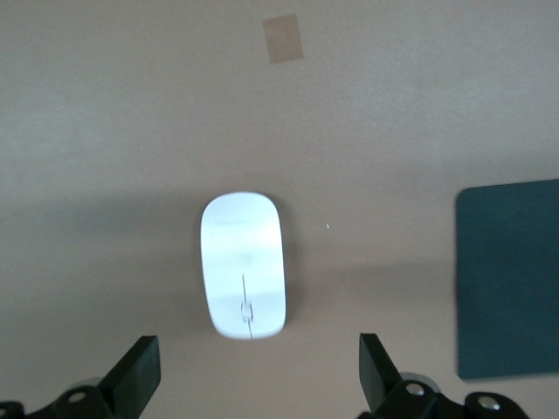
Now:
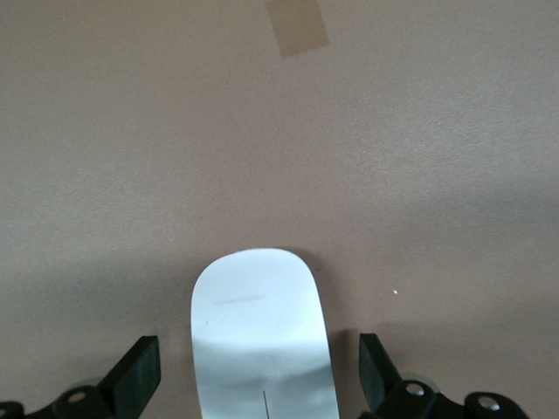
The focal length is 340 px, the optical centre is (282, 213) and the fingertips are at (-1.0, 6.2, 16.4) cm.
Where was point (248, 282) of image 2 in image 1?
[237, 213]
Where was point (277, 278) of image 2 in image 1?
[255, 211]
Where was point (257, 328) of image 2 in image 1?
[241, 240]
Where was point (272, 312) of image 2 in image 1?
[250, 231]
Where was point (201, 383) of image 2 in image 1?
[205, 268]
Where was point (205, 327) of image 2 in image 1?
[209, 237]
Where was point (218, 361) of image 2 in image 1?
[216, 257]
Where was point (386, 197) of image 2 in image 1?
[329, 167]
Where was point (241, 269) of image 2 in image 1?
[232, 205]
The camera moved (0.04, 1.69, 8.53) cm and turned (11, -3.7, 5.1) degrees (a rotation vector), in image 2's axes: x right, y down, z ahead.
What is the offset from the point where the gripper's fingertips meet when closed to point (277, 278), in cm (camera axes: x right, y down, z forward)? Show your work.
Same point in image 1: (255, 211)
Lens distortion: small
Corrected for the turn = (255, 211) rotated by (-11, 3.7, -5.1) degrees = (280, 278)
Parallax in x = 280 - 277 = 3 px, too small to triangulate
Estimated depth ≈ 14.8 cm
Right of the camera = (x - centre x) * depth / focal length = (277 - 282) * 14.8 / 340 = -0.2 cm
Down from the camera = (y - centre y) * depth / focal length = (278 - 213) * 14.8 / 340 = 2.8 cm
Offset = (right, down, depth) - fingertips = (-0.2, 2.8, 14.8) - (-1.0, 6.2, 16.4) = (0.8, -3.4, -1.6) cm
If I closed now, would that point be between the fingertips? no
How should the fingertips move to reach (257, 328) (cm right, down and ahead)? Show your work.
Same point in image 1: (241, 240)
Lens distortion: small
Corrected for the turn = (241, 240) rotated by (-11, 3.7, -5.1) degrees = (268, 310)
Parallax in y = 310 - 328 = -18 px
Pixels from centre = 310 - 213 = 97 px
Depth = (focal length * move down - pixels from centre * move ahead) / parallax = (340 * 1.69 - 97 * 8.53) / (-18) = (574.6 - 827.41) / (-18) = -252.81 / (-18) = 14.0 cm
Right of the camera = (x - centre x) * depth / focal length = (257 - 282) * 14.0 / 340 = -1.0 cm
Down from the camera = (y - centre y) * depth / focal length = (328 - 213) * 14.0 / 340 = 4.7 cm
Offset = (right, down, depth) - fingertips = (-1.0, 4.7, 14.0) - (-1.0, 6.2, 16.4) = (0.0, -1.5, -2.4) cm
If I closed now, would that point be between the fingertips? maybe
